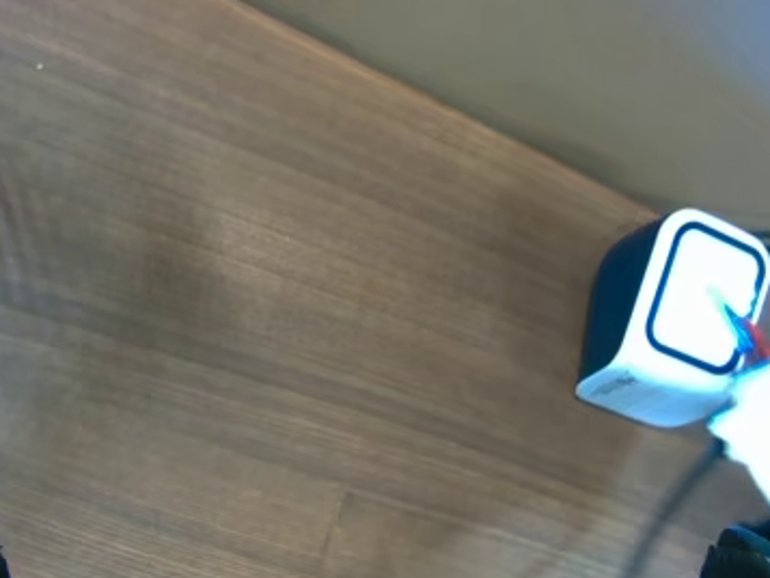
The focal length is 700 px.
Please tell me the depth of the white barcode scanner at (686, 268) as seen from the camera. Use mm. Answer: Approximately 427 millimeters
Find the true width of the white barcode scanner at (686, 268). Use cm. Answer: Approximately 9.4 centimeters
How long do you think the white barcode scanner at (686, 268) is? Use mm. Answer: Approximately 138 millimeters
